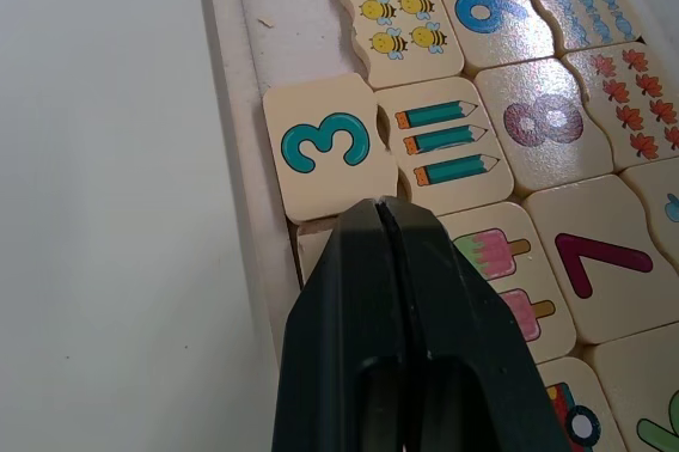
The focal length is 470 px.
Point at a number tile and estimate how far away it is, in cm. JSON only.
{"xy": [619, 287], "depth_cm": 10.6}
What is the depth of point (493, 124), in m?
0.12
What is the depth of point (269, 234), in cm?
10.8
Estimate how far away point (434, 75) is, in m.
0.13
